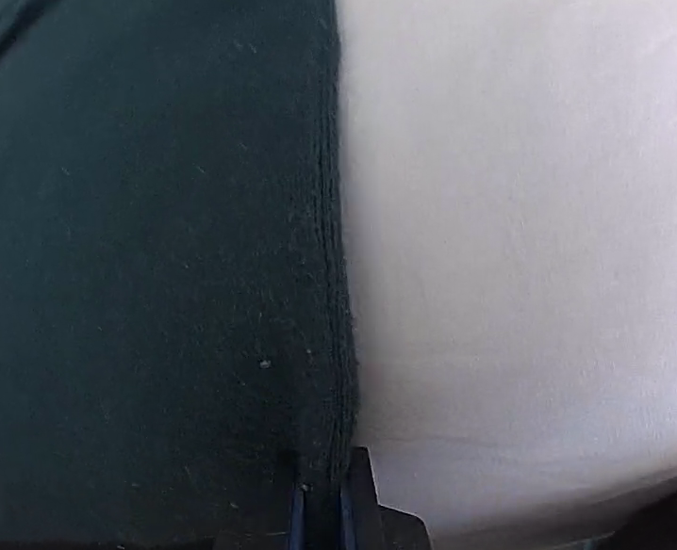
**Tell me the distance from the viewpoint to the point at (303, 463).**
11.2 cm

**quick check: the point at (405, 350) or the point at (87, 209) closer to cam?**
the point at (405, 350)

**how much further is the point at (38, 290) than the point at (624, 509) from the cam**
8.1 cm

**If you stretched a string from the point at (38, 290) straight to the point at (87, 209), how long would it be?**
3.3 cm

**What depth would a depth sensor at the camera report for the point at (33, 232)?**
19.6 cm

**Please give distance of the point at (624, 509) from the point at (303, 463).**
6.7 cm

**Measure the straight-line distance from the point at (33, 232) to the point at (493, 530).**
18.3 cm

